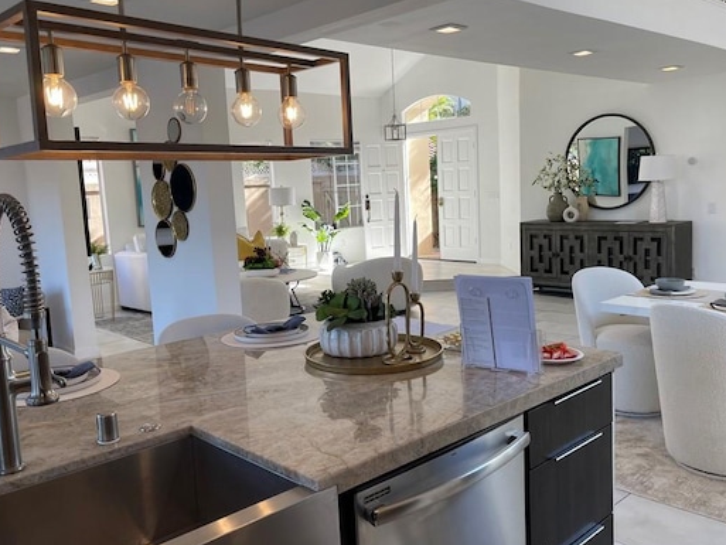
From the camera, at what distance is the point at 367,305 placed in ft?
6.88

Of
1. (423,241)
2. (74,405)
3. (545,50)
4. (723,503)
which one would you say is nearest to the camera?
(74,405)

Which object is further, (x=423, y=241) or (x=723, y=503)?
(x=423, y=241)

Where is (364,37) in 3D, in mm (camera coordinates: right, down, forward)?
(10, -1567, 4531)

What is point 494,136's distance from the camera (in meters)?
10.5

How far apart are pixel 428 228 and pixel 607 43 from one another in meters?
8.26

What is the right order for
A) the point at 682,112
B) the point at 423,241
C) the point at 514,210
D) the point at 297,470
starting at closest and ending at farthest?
1. the point at 297,470
2. the point at 682,112
3. the point at 514,210
4. the point at 423,241

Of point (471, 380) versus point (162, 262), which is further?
point (162, 262)

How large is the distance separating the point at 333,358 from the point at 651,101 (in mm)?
7150

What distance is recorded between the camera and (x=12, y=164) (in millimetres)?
6488

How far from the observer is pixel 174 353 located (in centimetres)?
242

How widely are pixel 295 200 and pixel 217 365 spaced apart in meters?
8.59

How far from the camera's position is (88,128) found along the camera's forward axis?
9.17 metres

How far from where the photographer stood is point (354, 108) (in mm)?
11930

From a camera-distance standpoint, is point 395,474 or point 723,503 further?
point 723,503

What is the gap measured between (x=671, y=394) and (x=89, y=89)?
4.78 meters

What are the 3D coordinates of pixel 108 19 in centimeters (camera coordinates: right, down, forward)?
(-63, -63, 170)

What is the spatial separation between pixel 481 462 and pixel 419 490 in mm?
203

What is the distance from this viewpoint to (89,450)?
1.52 metres

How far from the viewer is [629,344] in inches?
156

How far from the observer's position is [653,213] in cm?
772

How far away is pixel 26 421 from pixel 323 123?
10280mm

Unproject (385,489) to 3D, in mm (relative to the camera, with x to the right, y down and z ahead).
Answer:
(49, 469, 1462)
